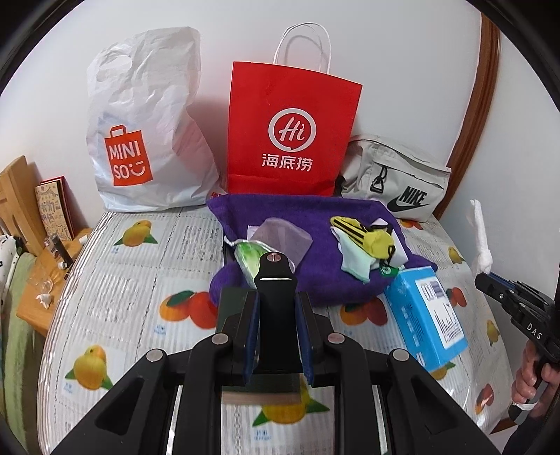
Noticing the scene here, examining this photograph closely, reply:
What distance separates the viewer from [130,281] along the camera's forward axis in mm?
259

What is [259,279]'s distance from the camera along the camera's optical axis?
12.8 cm

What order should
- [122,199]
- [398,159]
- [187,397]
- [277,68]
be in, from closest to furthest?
[187,397], [277,68], [122,199], [398,159]

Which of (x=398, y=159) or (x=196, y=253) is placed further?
(x=398, y=159)

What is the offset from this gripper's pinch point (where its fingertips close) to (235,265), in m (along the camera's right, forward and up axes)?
(-0.053, 0.146, 0.006)

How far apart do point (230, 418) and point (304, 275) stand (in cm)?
22.2

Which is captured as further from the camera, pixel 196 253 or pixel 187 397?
pixel 196 253

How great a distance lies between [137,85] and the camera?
7.38 inches

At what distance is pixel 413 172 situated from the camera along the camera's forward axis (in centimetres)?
41.6

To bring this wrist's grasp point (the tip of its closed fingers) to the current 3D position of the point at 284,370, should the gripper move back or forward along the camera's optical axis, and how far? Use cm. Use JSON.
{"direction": "back", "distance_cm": 2.4}

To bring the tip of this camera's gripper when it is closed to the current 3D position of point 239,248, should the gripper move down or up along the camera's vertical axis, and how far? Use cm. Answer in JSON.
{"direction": "up", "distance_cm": 2.8}

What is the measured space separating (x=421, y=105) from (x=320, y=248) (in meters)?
0.52

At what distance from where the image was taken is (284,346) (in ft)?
0.37

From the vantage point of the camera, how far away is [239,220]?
0.37 metres

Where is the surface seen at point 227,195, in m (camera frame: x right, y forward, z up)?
(-0.087, 0.373, 0.085)

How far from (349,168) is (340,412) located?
0.47 metres

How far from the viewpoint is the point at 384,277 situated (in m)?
0.30

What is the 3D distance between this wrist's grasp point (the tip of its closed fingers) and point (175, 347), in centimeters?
17.1

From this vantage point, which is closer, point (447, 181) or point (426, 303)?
point (426, 303)

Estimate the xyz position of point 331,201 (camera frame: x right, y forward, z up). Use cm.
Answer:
(11.2, 42.7, 8.6)

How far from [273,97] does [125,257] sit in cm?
35.8

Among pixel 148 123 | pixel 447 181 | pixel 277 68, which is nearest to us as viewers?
pixel 148 123

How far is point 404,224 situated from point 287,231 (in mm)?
341

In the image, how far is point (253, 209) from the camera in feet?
1.27

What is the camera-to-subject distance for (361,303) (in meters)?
0.30

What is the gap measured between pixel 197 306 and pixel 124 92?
321 millimetres

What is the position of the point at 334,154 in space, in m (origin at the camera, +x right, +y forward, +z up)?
(0.112, 0.382, 0.173)
